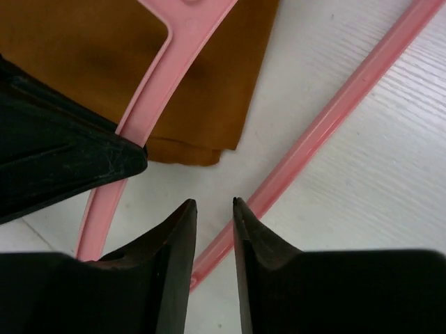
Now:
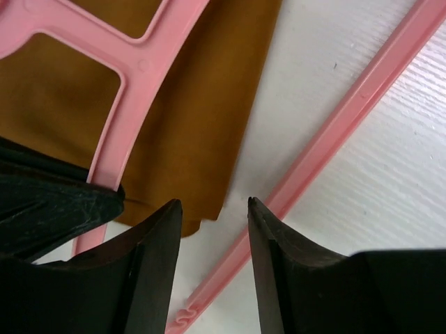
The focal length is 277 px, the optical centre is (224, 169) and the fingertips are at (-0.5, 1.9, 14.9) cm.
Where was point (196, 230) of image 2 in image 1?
[218, 160]
